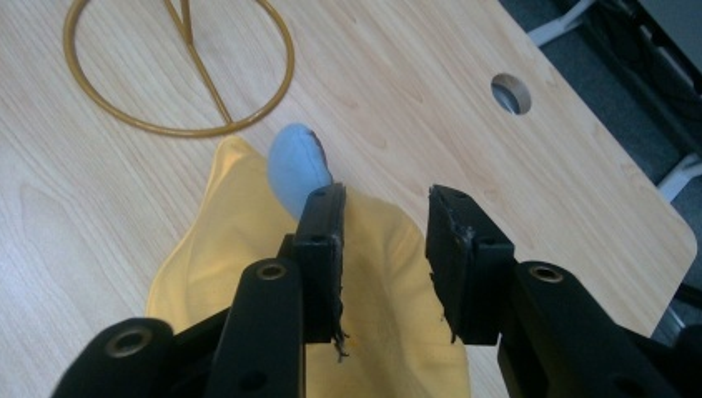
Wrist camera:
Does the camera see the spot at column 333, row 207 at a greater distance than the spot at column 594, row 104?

Nope

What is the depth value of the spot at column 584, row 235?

34.1 cm, roughly.

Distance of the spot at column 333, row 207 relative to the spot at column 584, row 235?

They're about 33.9 cm apart.

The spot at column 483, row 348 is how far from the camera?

I'd say 27.4 cm.

